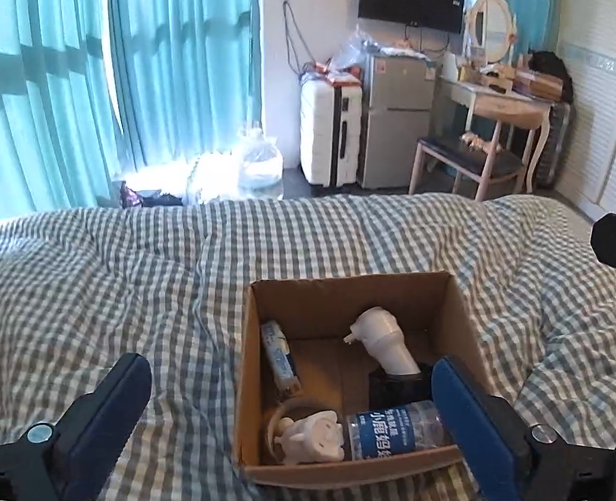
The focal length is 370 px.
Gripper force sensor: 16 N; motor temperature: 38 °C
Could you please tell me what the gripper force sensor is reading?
The gripper force sensor is reading 16 N.
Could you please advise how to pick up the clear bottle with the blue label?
Grip it gently around its middle so the thin plastic doesn't get crushed.
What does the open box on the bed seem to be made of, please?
Brown cardboard
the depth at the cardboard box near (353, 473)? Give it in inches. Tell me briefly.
It's roughly 9.7 in from the lens.
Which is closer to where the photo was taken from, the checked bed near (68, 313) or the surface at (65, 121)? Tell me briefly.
the checked bed near (68, 313)
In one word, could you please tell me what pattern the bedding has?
Checked
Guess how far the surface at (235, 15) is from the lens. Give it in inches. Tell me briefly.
Approximately 72.0 in.
